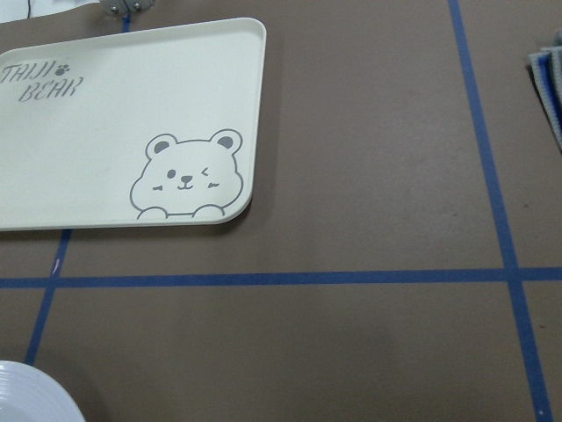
Input: between the spot at pixel column 277, row 310 and the spot at pixel column 409, row 95 which is further from camera
Reply in plain English.
Output: Looks like the spot at pixel column 409, row 95.
Input: How much farther from the viewer is the spot at pixel column 272, row 191 than the spot at pixel column 481, row 245? Use centimetres. Reply in plain English.
Output: 6 cm farther.
Input: Camera-to-spot at pixel column 315, row 61 range? Use centimetres. Reply in plain English.
Output: 44 cm.
Input: So is the spot at pixel column 176, row 149 further from the camera than 32 cm, would you say?
Output: Yes.
